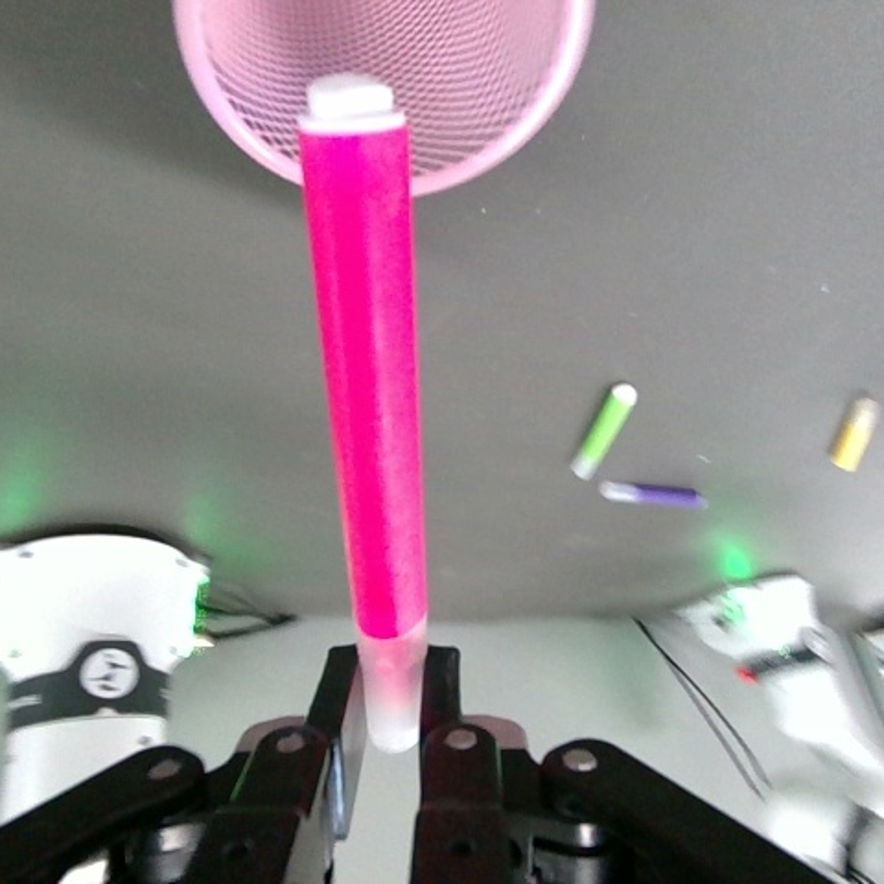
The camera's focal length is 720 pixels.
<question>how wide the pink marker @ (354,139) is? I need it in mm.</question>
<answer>14</answer>
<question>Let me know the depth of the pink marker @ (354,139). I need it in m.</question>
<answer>0.088</answer>
